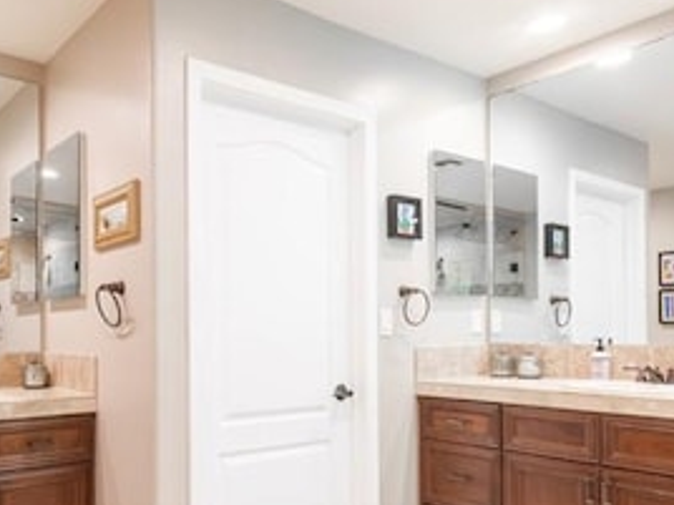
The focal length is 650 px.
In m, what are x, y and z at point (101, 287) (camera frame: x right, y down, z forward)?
(-0.94, 0.14, 2.43)

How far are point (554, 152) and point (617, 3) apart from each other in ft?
2.47

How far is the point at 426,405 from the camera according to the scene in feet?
10.3

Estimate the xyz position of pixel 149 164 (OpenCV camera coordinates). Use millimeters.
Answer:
(-679, -303, 2253)

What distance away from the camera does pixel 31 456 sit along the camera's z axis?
7.34 feet

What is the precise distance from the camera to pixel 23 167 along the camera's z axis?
293cm

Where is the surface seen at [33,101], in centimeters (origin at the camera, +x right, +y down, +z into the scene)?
(-146, -71, 296)

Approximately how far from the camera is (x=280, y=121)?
9.23ft

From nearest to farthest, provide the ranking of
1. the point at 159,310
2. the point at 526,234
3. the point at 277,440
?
1. the point at 159,310
2. the point at 277,440
3. the point at 526,234

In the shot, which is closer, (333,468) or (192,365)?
(192,365)

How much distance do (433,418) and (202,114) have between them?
1753mm

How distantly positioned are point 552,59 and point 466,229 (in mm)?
889

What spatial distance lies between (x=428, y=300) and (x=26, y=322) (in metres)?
1.94

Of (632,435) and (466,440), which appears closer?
(632,435)

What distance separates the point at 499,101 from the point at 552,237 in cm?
78

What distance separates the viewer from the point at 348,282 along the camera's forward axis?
2.99m

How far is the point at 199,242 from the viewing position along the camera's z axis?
7.67 feet

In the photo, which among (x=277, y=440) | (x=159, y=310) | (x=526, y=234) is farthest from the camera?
(x=526, y=234)

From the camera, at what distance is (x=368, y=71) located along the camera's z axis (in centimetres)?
313

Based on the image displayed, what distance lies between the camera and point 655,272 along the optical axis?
3163 millimetres

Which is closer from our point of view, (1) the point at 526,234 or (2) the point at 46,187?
(2) the point at 46,187

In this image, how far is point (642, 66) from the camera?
10.6 ft

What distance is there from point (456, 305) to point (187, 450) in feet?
5.67
